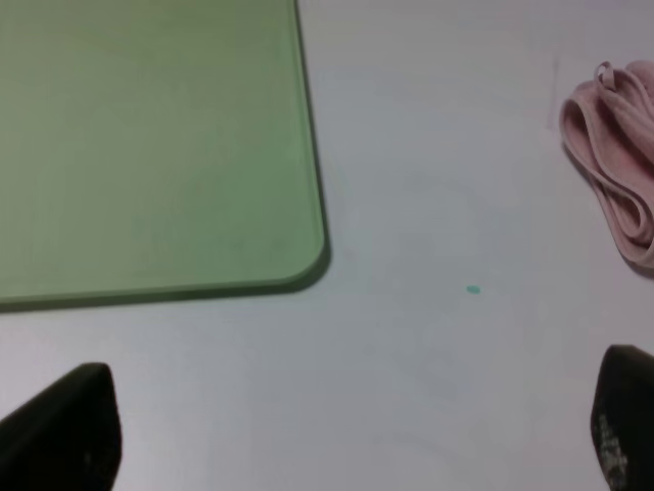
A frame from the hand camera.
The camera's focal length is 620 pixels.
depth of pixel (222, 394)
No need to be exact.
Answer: Roughly 37 cm.
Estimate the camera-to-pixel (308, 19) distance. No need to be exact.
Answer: Estimated at 58 cm.
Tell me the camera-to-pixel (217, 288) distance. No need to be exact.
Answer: 41 cm from the camera.
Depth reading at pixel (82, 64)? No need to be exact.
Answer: It's roughly 52 cm from the lens.
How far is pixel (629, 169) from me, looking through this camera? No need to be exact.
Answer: Looks like 44 cm.
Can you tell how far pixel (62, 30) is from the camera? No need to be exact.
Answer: The camera is 54 cm from pixel (62, 30).
